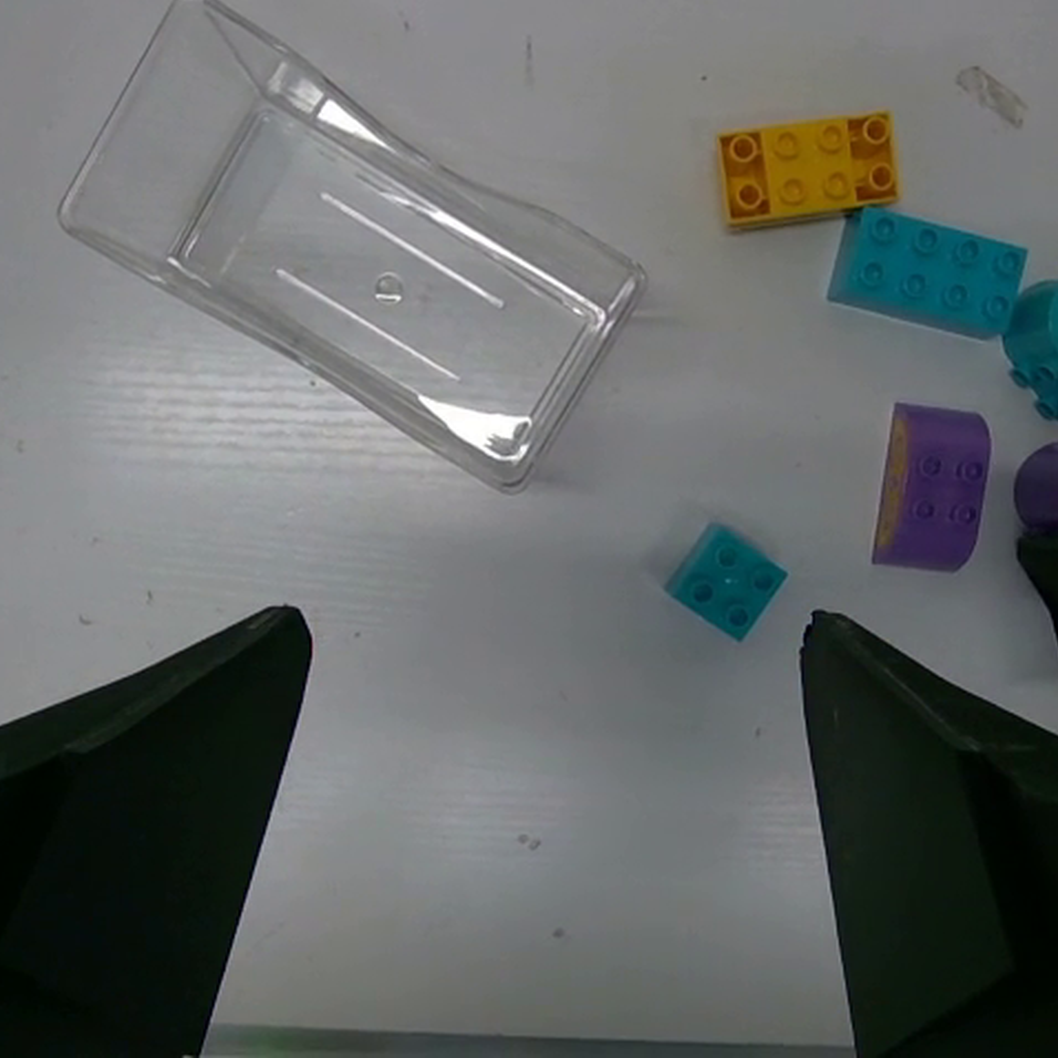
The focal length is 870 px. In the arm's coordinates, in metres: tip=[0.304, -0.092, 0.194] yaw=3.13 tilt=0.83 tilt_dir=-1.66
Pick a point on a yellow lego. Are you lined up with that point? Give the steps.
Yellow lego: at (800, 171)
Where the gripper would land if it went straight down: (520, 553)
Offset right in the image ≈ 0.097 m
Offset up in the image ≈ 0.137 m
Image right, in the arm's axes = (cos(yaw), sin(yaw)) = (cos(3.13), sin(3.13)) = (-1.000, 0.012)
Image up, in the arm's axes = (-sin(yaw), cos(yaw)) = (-0.012, -1.000)
Move = offset right * image right + offset up * image up = 0.097 * (-1.000, 0.012) + 0.137 * (-0.012, -1.000) = (-0.099, -0.136) m
Target = tip + move = (0.304, -0.092) + (-0.099, -0.136) = (0.205, -0.228) m
Length of the move = sqrt((-0.099)^2 + (-0.136)^2) = 0.168 m
Lined up (within 0.02 m)? 0.168 >= 0.02, so no
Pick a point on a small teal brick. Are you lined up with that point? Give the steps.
Small teal brick: at (913, 271)
Where the gripper would land if it went straight down: (520, 553)
Offset right in the image ≈ 0.138 m
Offset up in the image ≈ 0.103 m
Image right, in the arm's axes = (cos(yaw), sin(yaw)) = (cos(3.13), sin(3.13)) = (-1.000, 0.012)
Image up, in the arm's axes = (-sin(yaw), cos(yaw)) = (-0.012, -1.000)
Move = offset right * image right + offset up * image up = 0.138 * (-1.000, 0.012) + 0.103 * (-0.012, -1.000) = (-0.139, -0.101) m
Target = tip + move = (0.304, -0.092) + (-0.139, -0.101) = (0.165, -0.193) m
Length of the move = sqrt((-0.139)^2 + (-0.101)^2) = 0.172 m
Lined up (within 0.02 m)? 0.172 >= 0.02, so no
